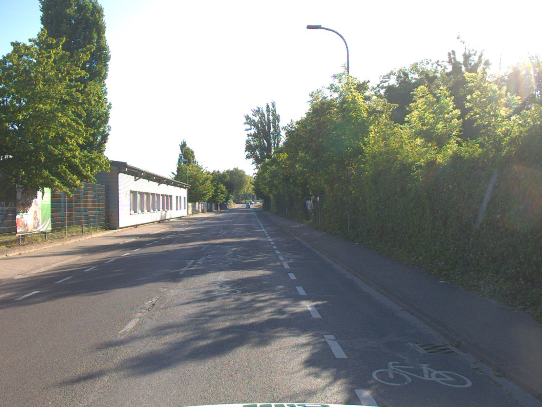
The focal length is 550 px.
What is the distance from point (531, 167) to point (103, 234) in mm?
23823

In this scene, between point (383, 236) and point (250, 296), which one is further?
point (383, 236)

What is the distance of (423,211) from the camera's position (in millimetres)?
13433

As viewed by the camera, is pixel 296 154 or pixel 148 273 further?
pixel 296 154

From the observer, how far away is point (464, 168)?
1067cm

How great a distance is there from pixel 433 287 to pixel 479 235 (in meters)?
1.36

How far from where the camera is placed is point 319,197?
105ft

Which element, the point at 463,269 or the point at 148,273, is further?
the point at 148,273

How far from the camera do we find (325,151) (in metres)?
23.1

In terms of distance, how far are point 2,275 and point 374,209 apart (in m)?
11.5

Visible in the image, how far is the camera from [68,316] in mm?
7473

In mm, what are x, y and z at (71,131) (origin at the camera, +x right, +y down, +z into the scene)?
(-7364, -2533, 19979)

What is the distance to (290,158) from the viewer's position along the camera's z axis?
3469 cm

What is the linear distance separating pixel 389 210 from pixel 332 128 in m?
7.12

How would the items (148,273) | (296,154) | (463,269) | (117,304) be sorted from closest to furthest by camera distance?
1. (117,304)
2. (463,269)
3. (148,273)
4. (296,154)

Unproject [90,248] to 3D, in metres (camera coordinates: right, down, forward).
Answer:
(-6.63, 1.59, 19.95)

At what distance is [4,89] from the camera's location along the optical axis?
18.5m

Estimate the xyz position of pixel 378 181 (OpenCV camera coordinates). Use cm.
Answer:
(347, -67, 1781)

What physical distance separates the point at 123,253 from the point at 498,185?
1205cm

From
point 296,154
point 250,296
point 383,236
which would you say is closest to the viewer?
point 250,296

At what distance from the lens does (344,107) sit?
22.8 metres

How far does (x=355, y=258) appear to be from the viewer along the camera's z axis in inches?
583

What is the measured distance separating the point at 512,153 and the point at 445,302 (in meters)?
2.50
